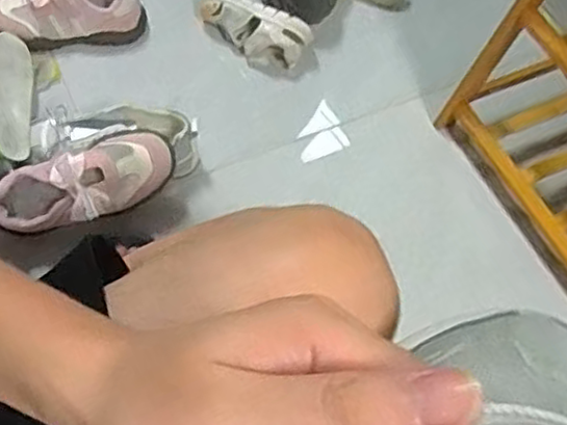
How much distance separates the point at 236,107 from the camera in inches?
40.70

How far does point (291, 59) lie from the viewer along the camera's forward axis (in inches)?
41.12

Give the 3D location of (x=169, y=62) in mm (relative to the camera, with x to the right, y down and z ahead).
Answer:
(-174, -230, 1045)

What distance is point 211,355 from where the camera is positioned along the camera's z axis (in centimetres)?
21.0

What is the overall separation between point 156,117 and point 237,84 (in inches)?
7.28

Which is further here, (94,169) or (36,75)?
(36,75)

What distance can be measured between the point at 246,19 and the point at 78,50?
25.8 cm

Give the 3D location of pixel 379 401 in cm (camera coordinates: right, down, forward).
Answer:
(2.3, 4.9, 19.5)

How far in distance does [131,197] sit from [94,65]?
28.5 cm

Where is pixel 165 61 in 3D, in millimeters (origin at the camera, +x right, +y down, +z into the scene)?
(-179, -232, 1044)

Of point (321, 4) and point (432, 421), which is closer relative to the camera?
point (432, 421)

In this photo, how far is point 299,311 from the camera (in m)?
0.221

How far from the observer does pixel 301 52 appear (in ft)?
3.425

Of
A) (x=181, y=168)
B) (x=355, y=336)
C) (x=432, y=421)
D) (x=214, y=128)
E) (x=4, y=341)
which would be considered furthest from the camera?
(x=214, y=128)

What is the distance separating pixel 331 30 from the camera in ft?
3.596

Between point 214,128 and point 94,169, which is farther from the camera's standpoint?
point 214,128

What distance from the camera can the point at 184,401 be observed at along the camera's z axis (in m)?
0.203

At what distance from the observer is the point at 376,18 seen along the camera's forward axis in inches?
44.74

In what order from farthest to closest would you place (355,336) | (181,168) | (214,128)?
(214,128), (181,168), (355,336)

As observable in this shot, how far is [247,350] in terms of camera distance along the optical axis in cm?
21.1

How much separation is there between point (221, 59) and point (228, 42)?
2.9 centimetres

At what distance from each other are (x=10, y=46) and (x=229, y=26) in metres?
0.327

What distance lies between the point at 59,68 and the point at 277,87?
328 millimetres
